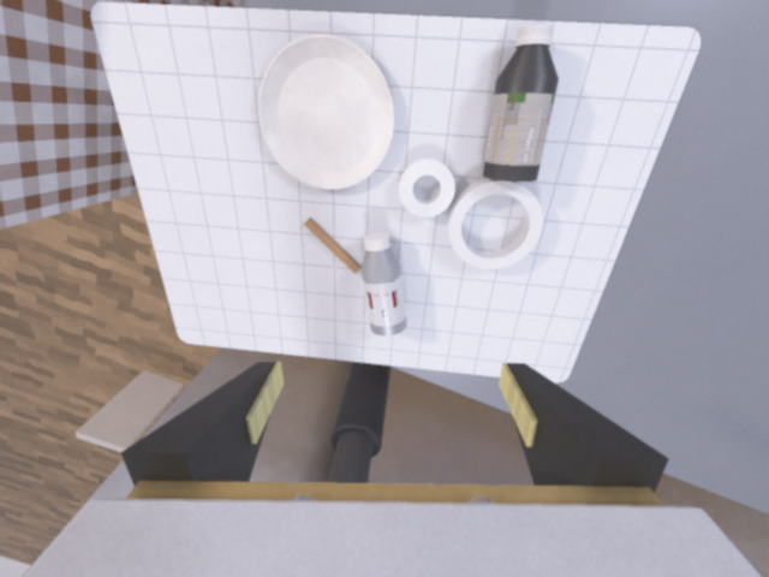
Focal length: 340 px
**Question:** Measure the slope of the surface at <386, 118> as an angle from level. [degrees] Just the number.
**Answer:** 32

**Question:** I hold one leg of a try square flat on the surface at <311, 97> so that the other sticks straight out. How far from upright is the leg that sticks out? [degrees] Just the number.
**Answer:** 0

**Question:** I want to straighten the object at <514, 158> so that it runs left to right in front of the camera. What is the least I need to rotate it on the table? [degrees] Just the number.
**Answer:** 89

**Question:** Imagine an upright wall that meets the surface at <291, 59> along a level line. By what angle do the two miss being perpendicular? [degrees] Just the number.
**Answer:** 32

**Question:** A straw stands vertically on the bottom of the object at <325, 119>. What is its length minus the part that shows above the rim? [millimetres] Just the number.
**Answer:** 10

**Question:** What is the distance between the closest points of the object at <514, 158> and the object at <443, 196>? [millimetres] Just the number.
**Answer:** 30

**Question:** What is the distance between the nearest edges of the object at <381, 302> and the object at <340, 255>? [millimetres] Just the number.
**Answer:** 10

